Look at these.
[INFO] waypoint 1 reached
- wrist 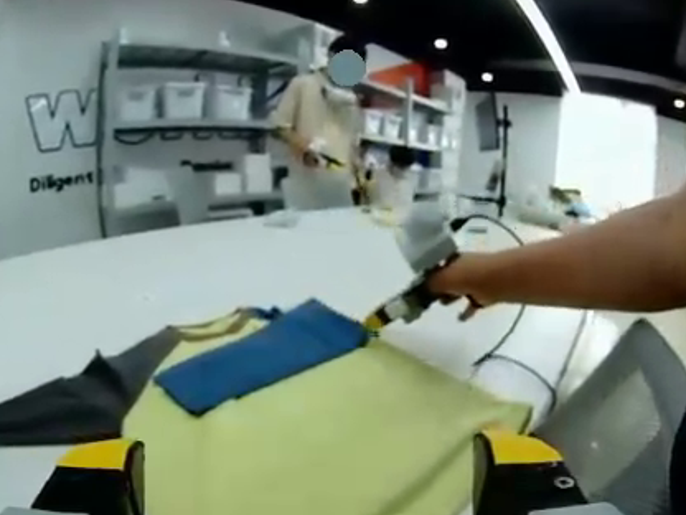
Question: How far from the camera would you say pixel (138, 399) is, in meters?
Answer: 0.30

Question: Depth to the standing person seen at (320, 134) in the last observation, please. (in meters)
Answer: 1.74

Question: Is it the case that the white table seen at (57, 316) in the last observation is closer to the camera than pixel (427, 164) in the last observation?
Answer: Yes

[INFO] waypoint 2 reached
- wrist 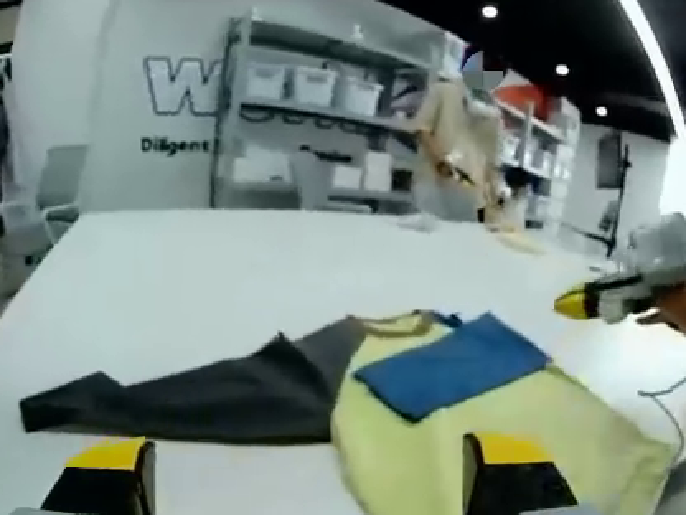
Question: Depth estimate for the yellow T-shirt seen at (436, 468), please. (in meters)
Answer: 0.24

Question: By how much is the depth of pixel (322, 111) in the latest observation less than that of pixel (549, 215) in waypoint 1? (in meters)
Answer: 0.76

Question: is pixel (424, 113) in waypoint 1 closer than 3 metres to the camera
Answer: No

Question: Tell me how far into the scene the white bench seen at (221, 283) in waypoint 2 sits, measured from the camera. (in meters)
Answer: 0.52

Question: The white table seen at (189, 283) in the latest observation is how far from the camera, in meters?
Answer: 0.50

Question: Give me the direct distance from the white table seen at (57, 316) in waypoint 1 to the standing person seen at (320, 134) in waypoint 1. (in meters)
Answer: 1.53

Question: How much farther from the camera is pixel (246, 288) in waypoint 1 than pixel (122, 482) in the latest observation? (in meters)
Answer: 0.59

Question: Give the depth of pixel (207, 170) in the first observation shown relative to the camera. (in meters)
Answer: 2.81

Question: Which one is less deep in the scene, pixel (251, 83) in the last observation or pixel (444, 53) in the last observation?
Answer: pixel (251, 83) in the last observation

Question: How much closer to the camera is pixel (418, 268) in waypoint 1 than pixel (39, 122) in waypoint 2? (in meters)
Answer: 1.07

